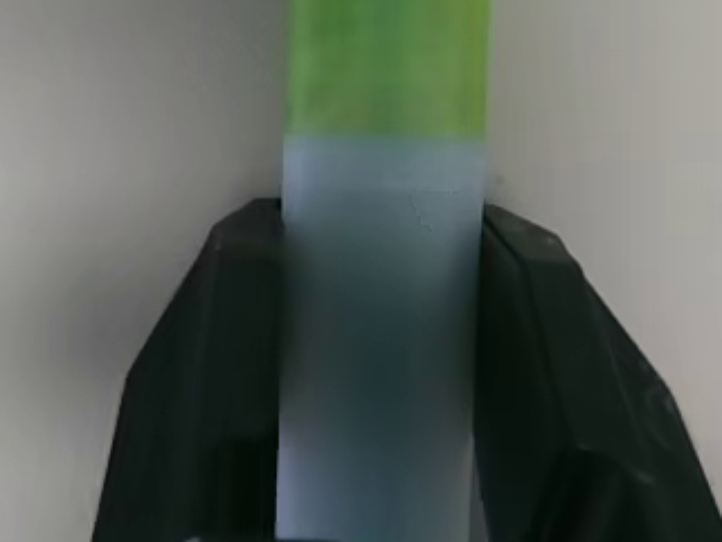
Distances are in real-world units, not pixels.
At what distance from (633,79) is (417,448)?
55mm

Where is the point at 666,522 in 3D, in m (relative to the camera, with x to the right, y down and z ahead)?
(0.025, 0.020, 0.075)

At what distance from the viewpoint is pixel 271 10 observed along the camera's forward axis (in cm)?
11.4

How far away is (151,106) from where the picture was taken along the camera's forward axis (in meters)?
0.113

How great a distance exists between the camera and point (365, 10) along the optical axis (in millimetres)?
103

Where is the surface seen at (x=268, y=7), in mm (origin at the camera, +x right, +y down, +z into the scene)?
(-12, -35, 114)

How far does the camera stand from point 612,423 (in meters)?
0.083

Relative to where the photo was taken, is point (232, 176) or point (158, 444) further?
point (232, 176)

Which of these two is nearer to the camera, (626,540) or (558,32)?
(626,540)

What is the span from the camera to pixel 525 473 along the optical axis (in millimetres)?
90

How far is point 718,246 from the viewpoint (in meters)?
0.119

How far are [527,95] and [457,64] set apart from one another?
0.017 m

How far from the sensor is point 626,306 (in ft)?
0.396

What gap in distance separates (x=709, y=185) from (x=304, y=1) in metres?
0.058

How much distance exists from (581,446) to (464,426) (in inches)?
1.35

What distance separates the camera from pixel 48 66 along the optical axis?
0.112 metres

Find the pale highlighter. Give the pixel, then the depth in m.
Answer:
(383,221), 0.106 m
